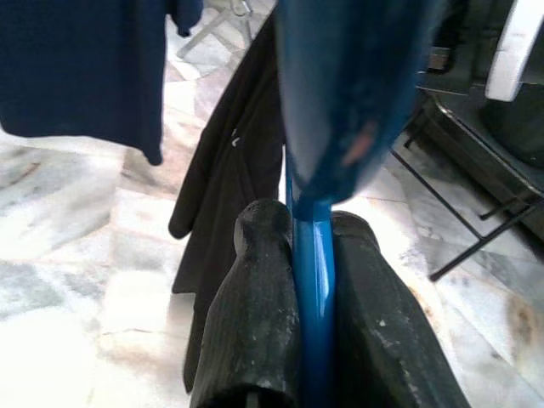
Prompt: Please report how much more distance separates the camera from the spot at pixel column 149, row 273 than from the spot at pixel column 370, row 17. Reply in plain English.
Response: The spot at pixel column 149, row 273 is farther by 765mm.

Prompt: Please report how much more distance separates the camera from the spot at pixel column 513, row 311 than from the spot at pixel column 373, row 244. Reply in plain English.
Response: The spot at pixel column 513, row 311 is farther by 1079mm.

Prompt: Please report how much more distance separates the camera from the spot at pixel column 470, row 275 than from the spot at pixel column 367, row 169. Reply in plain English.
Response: The spot at pixel column 470, row 275 is farther by 1104mm.

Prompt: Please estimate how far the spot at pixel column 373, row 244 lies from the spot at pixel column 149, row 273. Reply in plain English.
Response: Estimated: 822mm.

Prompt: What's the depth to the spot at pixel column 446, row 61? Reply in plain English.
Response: Its depth is about 152mm.

